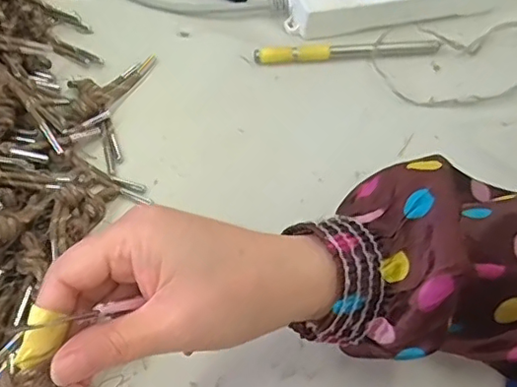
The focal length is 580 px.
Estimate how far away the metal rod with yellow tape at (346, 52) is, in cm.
46.4
